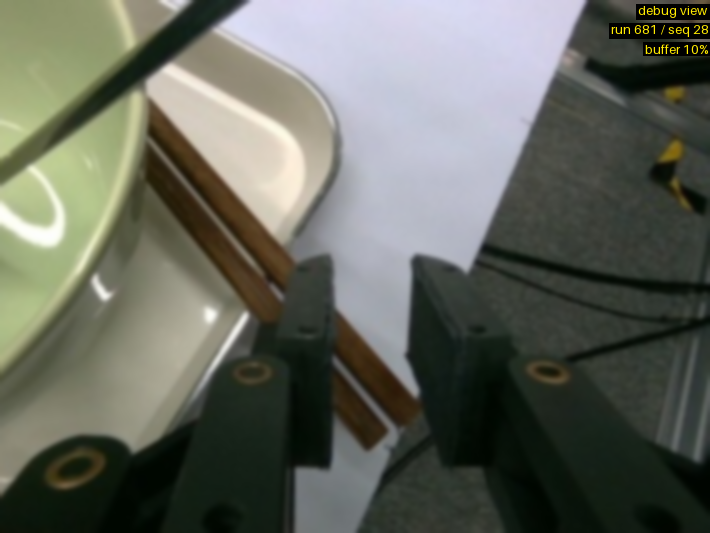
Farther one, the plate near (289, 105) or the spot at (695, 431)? the spot at (695, 431)
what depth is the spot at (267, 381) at 6.7 cm
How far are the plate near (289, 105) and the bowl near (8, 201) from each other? 8.2 cm
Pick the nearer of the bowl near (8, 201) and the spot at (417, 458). the bowl near (8, 201)
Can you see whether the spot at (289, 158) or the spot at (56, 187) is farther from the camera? the spot at (289, 158)
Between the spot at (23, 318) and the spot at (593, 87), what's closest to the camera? the spot at (23, 318)
